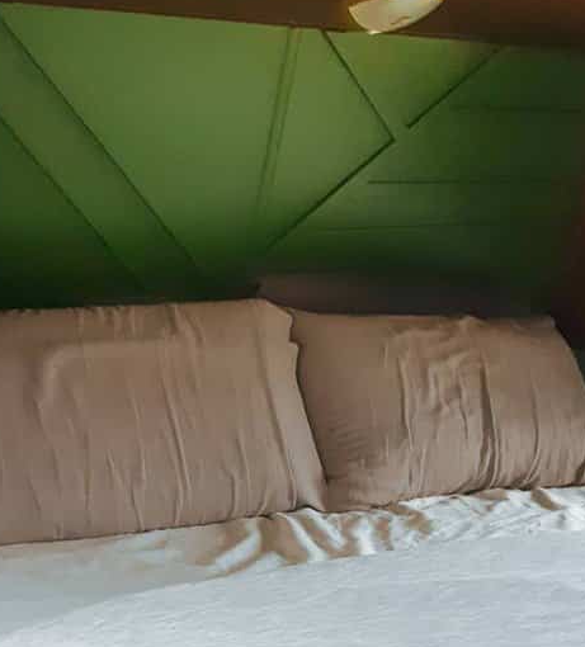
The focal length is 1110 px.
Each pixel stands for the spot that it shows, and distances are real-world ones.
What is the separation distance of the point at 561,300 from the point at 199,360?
1.32 meters

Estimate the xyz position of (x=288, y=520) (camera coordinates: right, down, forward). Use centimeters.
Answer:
(-1, 37, 207)

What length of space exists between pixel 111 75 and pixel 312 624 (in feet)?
4.12

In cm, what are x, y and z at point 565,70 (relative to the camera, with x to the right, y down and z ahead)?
(65, -60, 266)

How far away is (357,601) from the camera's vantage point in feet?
4.91

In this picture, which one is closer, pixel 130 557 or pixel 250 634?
pixel 250 634

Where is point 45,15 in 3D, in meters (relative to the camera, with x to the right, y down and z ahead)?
(-0.47, -0.59, 2.10)

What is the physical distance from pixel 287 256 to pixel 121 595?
3.83 ft

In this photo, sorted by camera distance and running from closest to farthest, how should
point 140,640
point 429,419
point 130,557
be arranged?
point 140,640
point 130,557
point 429,419

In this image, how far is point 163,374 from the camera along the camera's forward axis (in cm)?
210

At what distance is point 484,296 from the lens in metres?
2.92

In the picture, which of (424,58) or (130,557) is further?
(424,58)

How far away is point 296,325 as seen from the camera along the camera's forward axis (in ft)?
7.78

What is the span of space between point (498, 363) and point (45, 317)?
101 cm

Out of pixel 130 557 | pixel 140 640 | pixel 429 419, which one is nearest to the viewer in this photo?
pixel 140 640

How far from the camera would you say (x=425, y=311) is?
2.80m

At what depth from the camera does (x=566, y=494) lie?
7.75ft

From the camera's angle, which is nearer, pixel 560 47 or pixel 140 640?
pixel 140 640

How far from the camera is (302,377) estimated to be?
7.63 ft

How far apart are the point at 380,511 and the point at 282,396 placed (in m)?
0.30

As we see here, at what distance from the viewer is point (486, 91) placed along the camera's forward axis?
259cm

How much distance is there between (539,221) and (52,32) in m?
1.37

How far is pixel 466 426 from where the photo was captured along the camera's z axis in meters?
2.35
